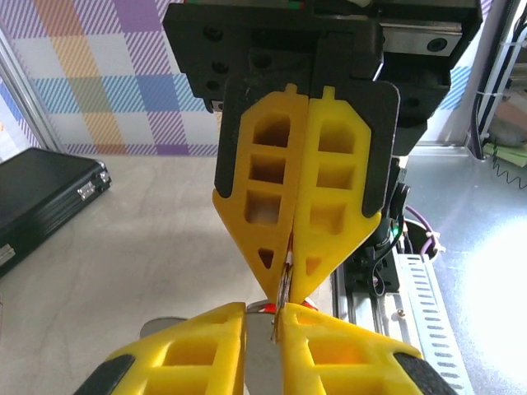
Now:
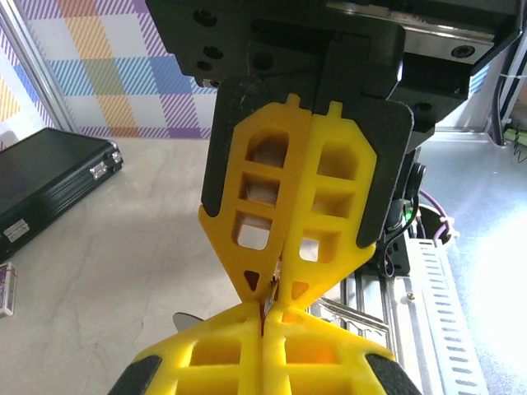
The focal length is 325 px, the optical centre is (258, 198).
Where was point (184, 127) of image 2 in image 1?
[172, 143]
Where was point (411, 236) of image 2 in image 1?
[399, 252]
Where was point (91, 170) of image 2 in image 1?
[79, 191]
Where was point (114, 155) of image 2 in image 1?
[102, 174]
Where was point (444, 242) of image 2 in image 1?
[431, 257]
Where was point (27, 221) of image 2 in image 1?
[13, 246]
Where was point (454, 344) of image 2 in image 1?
[443, 358]
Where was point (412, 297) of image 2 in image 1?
[402, 314]
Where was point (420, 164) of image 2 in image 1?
[404, 185]
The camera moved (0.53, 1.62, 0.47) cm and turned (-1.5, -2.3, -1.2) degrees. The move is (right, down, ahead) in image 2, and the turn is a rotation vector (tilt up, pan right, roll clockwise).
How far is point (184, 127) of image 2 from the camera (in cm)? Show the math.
In image 1: (172, 143)
Lens distortion: small
With the camera's turn undone = (172, 143) rotated by (1.5, 2.3, 1.2) degrees = (187, 133)
Parallax in y = 133 - 127 = 6 px, too small to triangulate
Depth ≈ 83.0 cm
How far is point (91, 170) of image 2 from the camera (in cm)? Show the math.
In image 1: (79, 191)
Lens distortion: small
With the camera's turn undone = (79, 191) rotated by (1.5, 2.3, 1.2) degrees = (96, 179)
Parallax in y = 179 - 170 = 9 px, too small to triangulate
Depth ≈ 59.4 cm
